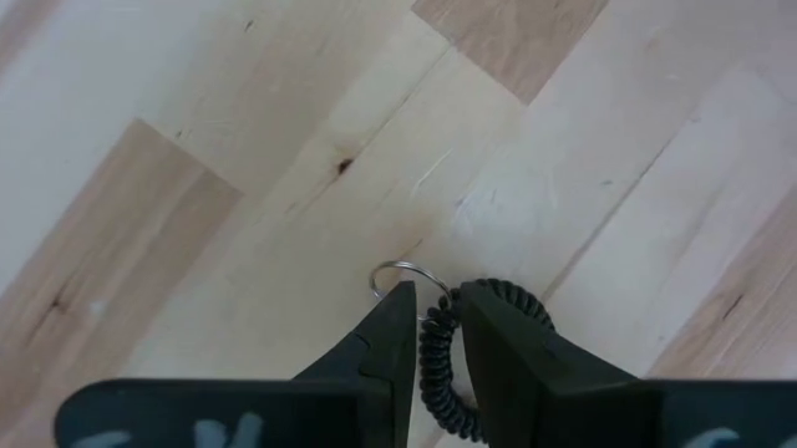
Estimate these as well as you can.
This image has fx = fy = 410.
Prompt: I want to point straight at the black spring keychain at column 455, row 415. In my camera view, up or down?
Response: Down

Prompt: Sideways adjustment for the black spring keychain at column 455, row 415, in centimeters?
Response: Right 0.6 cm

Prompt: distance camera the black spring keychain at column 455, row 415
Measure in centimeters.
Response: 12.3 cm

